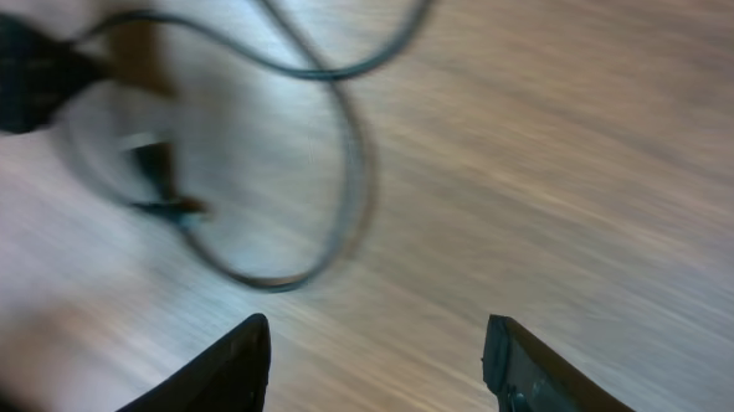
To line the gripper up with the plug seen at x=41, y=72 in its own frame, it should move 8.0 inches left and 1.4 inches up.
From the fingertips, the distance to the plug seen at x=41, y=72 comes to 10.6 inches.
